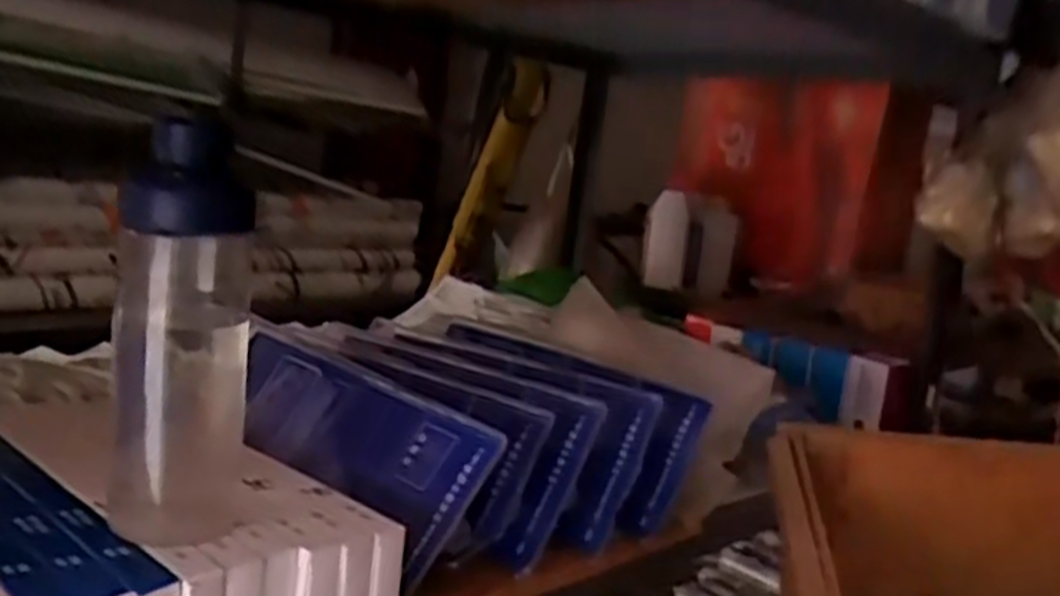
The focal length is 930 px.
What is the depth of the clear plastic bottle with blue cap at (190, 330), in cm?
50.1
